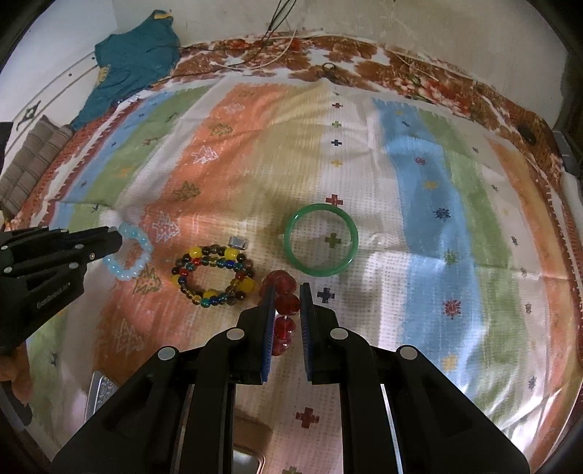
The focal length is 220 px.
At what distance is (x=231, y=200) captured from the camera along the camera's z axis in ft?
0.83

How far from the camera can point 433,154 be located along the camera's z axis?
0.31m

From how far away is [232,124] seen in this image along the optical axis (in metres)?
0.34

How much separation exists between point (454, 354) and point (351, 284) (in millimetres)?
141

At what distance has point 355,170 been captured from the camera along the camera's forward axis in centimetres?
27.6

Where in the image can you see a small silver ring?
(237,241)

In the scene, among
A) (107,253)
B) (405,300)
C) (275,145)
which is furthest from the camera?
(275,145)

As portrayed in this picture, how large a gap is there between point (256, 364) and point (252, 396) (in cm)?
13.1

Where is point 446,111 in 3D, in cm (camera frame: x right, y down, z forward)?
(41.3, -33.7, 41.6)

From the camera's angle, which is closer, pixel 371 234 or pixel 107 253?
pixel 107 253

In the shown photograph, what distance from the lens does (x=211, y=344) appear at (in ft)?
0.23

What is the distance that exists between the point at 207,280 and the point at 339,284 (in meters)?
0.13

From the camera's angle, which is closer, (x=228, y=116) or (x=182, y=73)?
(x=228, y=116)

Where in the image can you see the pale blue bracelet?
[128, 255]

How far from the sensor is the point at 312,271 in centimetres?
21.0

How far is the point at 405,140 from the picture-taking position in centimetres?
32.1

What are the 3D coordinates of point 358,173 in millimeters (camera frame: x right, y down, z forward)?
(88, -84, 273)

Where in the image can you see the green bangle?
[321,239]

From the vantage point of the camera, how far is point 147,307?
191 millimetres

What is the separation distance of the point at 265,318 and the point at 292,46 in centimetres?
80.6
